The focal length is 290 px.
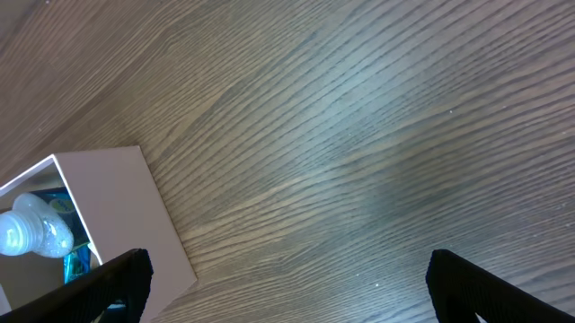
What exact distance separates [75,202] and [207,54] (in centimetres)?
19.8

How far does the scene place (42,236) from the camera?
279 millimetres

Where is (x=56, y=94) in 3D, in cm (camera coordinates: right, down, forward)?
(-31.8, -9.1, 40.1)

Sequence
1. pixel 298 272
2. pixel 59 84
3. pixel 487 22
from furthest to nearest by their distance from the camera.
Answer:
pixel 59 84 > pixel 298 272 > pixel 487 22

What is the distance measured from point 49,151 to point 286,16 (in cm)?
38.6

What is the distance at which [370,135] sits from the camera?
10.94 inches

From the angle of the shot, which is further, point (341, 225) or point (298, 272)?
point (298, 272)

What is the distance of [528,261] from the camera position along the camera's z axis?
0.250 m

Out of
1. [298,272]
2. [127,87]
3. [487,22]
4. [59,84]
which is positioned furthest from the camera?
[59,84]

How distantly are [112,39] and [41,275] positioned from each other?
1.035ft

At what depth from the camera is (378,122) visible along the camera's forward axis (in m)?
0.275

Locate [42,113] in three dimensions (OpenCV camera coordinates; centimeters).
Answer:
(-34.7, -6.7, 41.3)

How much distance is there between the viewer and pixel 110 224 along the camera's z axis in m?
0.286

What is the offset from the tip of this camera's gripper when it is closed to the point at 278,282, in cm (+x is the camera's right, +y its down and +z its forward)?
(-0.7, 10.2, 23.2)

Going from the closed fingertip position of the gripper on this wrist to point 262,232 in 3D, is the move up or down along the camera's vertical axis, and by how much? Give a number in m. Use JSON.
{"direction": "down", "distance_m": 0.046}

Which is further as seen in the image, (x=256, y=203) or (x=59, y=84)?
(x=59, y=84)

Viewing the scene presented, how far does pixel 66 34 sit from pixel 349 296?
47.9 centimetres

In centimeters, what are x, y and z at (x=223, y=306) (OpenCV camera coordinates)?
(-7.5, 17.9, 35.4)

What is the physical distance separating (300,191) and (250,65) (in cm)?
14.3

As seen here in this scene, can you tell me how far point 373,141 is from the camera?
27.8 centimetres

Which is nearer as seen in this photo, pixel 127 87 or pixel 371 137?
pixel 371 137

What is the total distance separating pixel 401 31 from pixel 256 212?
0.230 m

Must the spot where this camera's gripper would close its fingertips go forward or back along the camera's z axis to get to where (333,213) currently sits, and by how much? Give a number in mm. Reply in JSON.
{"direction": "forward", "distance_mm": 204}

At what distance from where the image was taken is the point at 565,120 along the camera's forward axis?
23.1cm

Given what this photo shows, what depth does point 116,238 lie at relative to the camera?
11.24 inches

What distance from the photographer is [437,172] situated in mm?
264

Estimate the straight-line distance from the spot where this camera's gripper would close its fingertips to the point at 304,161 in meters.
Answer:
0.210
